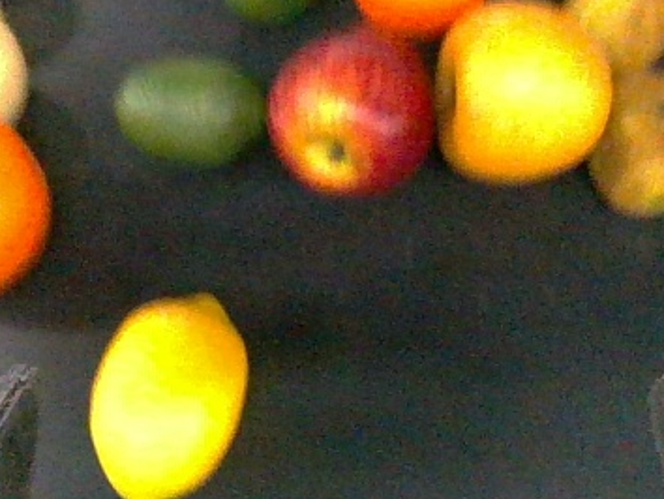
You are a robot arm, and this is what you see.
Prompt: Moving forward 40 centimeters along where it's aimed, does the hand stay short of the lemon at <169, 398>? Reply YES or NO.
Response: NO

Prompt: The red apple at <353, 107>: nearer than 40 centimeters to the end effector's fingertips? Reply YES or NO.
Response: YES

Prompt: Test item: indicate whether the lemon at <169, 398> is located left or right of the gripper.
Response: left

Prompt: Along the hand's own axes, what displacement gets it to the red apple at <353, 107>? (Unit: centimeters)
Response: 2.5 right, then 5.5 down, then 25.2 forward

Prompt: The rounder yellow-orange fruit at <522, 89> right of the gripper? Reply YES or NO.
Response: YES

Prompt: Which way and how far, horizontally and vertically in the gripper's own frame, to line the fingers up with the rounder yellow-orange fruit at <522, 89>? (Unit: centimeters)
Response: 10.1 right, then 4.4 down

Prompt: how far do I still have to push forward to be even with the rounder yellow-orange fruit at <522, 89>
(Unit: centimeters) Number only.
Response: 24.8

